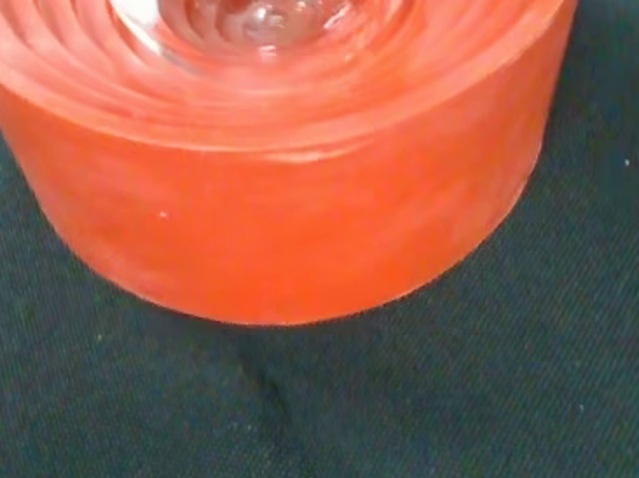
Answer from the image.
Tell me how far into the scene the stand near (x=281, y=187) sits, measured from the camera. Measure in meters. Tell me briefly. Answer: The depth of the stand near (x=281, y=187) is 0.133 meters.
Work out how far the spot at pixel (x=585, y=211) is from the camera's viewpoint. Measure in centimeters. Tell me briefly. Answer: The spot at pixel (x=585, y=211) lies at roughly 17.5 centimeters from the camera.
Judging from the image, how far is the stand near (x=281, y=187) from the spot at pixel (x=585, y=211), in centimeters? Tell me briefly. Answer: The Euclidean distance from the stand near (x=281, y=187) to the spot at pixel (x=585, y=211) measures 6.4 centimeters.
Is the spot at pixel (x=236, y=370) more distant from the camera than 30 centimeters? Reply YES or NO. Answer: NO
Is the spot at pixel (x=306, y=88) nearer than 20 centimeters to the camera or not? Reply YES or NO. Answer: YES
